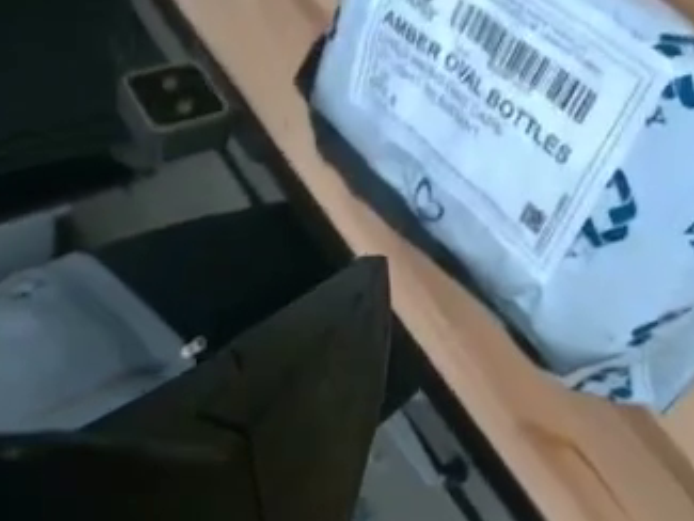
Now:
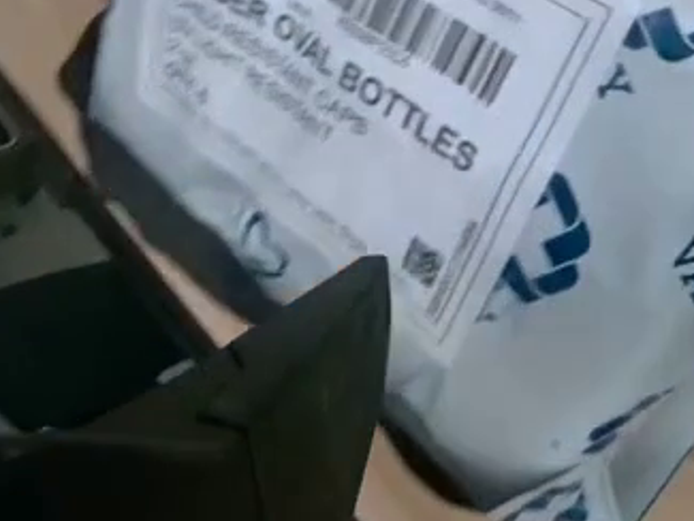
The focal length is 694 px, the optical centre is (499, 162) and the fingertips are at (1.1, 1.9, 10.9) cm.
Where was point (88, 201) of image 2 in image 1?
[276, 159]
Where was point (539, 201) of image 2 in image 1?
[606, 185]
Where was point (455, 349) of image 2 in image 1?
[551, 273]
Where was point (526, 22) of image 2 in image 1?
[604, 75]
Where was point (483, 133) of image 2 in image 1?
[575, 141]
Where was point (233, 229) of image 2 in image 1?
[408, 188]
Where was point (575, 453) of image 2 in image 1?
[623, 344]
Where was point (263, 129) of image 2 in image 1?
[433, 126]
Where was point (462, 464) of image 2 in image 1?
[548, 346]
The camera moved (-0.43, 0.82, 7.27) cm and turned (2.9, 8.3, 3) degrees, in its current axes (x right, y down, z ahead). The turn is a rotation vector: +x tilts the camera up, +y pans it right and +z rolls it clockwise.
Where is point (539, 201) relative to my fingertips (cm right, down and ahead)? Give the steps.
In image 1: (606, 185)
Lens distortion: small
With the camera's turn undone = (606, 185) rotated by (-2.9, -8.3, -3) degrees = (507, 217)
Disparity in x = 507 - 539 = -32 px
Pixels from centre = 507 - 499 = 8 px
Depth = (focal length * move right - pixels from centre * move ahead) / disparity = (694 * (-0.43) - 8 * 7.27) / (-32) = (-298.42 - 58.16) / (-32) = -356.58 / (-32) = 11.1 cm
Right of the camera = (x - centre x) * depth / focal length = (539 - 499) * 11.1 / 694 = 0.6 cm
Down from the camera = (y - centre y) * depth / focal length = (201 - 162) * 11.1 / 694 = 0.6 cm
Offset = (right, down, depth) - fingertips = (0.6, 0.6, 11.1) - (1.1, 1.9, 10.9) = (-0.5, -1.3, 0.2) cm
Would closing now pinch that exact spot? maybe
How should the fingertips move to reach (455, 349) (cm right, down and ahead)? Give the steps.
In image 1: (551, 273)
Lens distortion: small
With the camera's turn undone = (551, 273) rotated by (-2.9, -8.3, -3) degrees = (457, 309)
Disparity in y = 309 - 349 = -40 px
Pixels from centre = 309 - 162 = 147 px
Depth = (focal length * move down - pixels from centre * move ahead) / disparity = (694 * 0.82 - 147 * 7.27) / (-40) = (569.08 - 1068.69) / (-40) = -499.61 / (-40) = 12.5 cm
Right of the camera = (x - centre x) * depth / focal length = (455 - 499) * 12.5 / 694 = -0.8 cm
Down from the camera = (y - centre y) * depth / focal length = (349 - 162) * 12.5 / 694 = 3.4 cm
Offset = (right, down, depth) - fingertips = (-0.8, 3.4, 12.5) - (1.1, 1.9, 10.9) = (-1.9, 1.5, 1.6) cm
Would closing now pinch that exact spot? no
